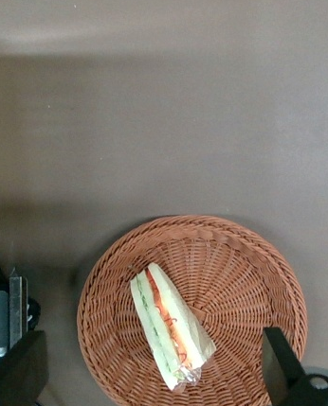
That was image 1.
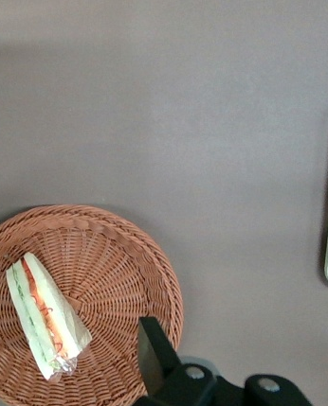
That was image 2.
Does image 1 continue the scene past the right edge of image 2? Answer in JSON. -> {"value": "no"}
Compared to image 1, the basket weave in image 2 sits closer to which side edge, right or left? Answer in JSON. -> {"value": "left"}
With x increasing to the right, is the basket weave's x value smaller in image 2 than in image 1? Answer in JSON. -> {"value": "yes"}
